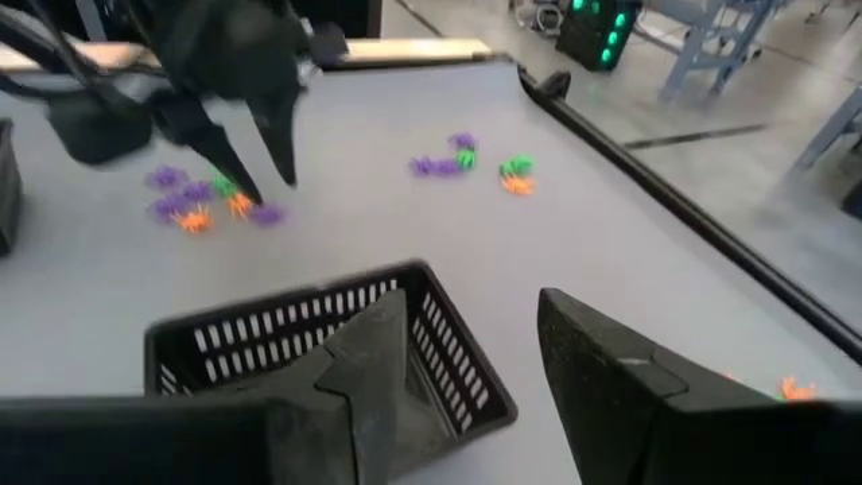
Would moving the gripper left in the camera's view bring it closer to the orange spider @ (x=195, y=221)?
yes
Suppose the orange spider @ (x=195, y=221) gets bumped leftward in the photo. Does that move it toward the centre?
no
